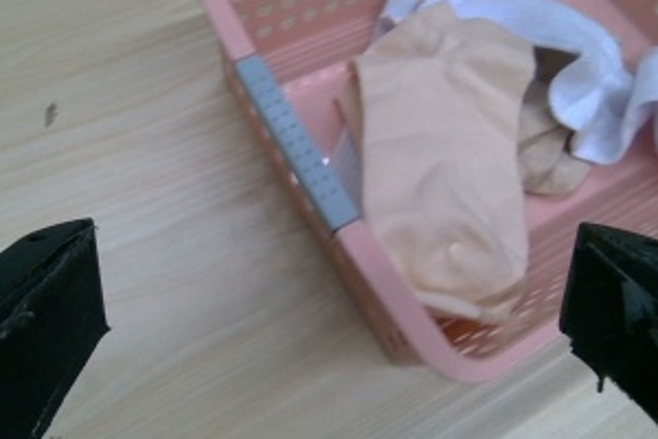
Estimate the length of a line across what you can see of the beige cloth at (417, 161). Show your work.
Physical size ≈ 8.0 cm
Opposite edges: (362, 159), (516, 165)
Size in pixels = √((516 − 362)² + (165 − 159)²) = 154 px
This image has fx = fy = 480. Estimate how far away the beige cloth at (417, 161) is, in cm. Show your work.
Distance from the camera = focal length × physical size ÷ size in pixels = 480 × 8.0 ÷ 154 = 24.9 cm
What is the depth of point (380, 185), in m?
0.223
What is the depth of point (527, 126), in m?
0.254
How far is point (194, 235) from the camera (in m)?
0.248
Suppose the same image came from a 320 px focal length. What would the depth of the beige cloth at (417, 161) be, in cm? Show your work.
Distance from the camera = focal length × physical size ÷ size in pixels = 320 × 8.0 ÷ 154 = 16.6 cm
